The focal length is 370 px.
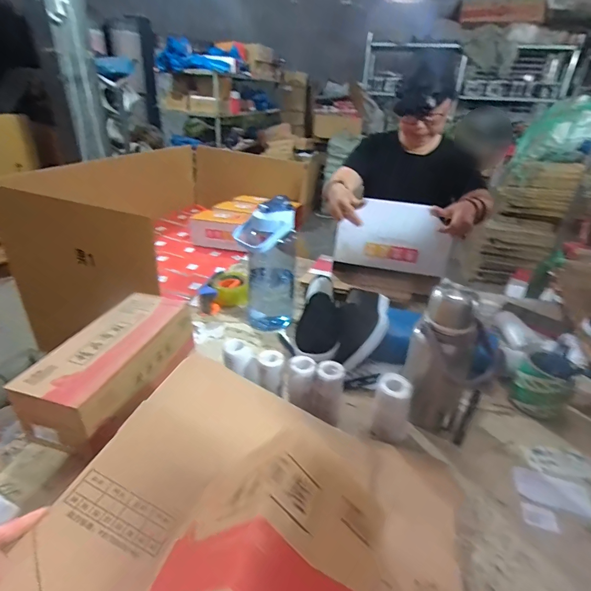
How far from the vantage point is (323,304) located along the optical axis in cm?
81.3

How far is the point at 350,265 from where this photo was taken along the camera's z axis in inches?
42.60

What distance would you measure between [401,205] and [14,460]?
0.96 m

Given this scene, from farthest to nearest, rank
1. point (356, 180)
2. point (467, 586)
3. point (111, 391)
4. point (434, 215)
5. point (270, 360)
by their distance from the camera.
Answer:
point (356, 180)
point (434, 215)
point (270, 360)
point (111, 391)
point (467, 586)

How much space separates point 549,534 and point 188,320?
0.66 m

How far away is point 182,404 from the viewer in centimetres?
44.7

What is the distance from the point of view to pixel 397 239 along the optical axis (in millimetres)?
1024

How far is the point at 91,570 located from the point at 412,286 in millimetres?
910

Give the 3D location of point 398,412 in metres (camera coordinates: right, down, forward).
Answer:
(0.158, 0.179, 0.572)

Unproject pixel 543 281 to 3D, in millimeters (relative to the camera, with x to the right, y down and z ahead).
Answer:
(895, -52, 1346)

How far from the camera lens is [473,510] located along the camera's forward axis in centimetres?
51.2

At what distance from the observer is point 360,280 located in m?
1.07

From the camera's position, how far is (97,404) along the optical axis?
1.771 ft

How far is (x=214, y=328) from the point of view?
0.88 metres

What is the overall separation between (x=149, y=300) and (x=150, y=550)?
0.48 metres

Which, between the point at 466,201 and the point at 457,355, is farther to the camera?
the point at 466,201

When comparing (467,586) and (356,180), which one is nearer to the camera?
(467,586)

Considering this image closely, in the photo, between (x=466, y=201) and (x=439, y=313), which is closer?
(x=439, y=313)

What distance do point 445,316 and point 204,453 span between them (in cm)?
38.1

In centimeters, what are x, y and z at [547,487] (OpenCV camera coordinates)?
(37.4, 28.6, 55.4)

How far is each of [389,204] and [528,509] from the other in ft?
2.42

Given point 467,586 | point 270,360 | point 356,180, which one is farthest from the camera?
point 356,180

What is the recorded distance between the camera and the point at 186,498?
0.39 metres
